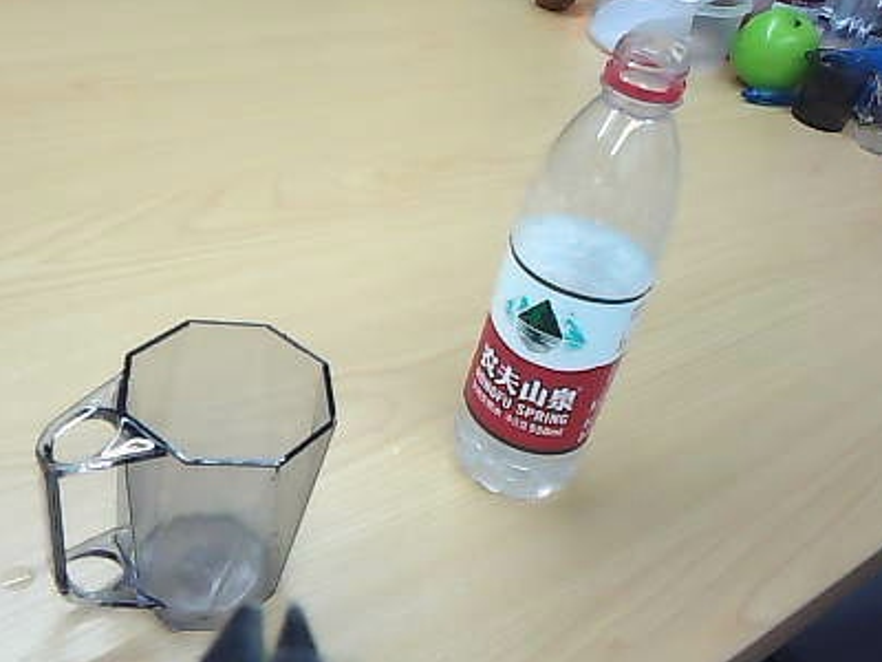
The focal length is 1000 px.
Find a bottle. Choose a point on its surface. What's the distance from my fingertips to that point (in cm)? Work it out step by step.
Where the fingertips would meet: pixel (269, 647), depth: about 9.5 cm
Bottle: pixel (596, 219), depth: about 40.3 cm
Ahead = object depth - fingertip depth = 40.3 - 9.5 = 30.8 cm
Right of the fingertips: about 10.1 cm
Down from the fingertips: about -4.8 cm
Distance = sqrt(ahead^2 + right^2 + down^2) = sqrt(30.8^2 + 10.1^2 + (-4.8)^2) = 32.8 cm
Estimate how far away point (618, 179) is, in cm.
39.7
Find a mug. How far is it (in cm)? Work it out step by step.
Position in the image: (219, 409)
Edges: (129, 605), (223, 323)
Size in pixels = sqrt((223 - 129)^2 + (605 - 323)^2) = 297 px
Actual size: about 11.5 cm
Distance = focal length * actual size / size in pixels = 1000 * 11.5 / 297 = 38.7 cm
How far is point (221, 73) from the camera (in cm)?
82.0
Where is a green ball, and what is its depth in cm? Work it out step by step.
Position in the image: (772, 45)
Edges: (754, 85), (794, 9)
Size in pixels = sqrt((794 - 754)^2 + (85 - 9)^2) = 86 px
Actual size: about 7.9 cm
Distance = focal length * actual size / size in pixels = 1000 * 7.9 / 86 = 91.9 cm
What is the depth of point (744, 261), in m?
0.72
